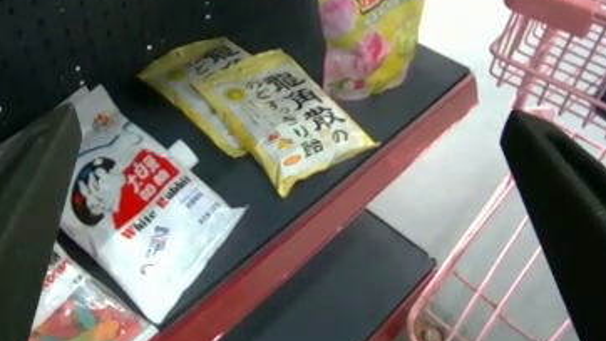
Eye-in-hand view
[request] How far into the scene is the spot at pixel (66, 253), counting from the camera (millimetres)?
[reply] 467 mm or so.
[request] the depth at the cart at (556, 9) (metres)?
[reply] Roughly 0.448 m from the viewpoint.
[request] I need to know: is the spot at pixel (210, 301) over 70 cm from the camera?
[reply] No
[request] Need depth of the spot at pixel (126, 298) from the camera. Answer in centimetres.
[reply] I'd estimate 45.5 cm.
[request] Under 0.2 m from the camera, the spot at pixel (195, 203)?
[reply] No
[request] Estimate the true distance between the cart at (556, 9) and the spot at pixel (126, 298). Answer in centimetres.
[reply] Straight line: 42.2 cm.
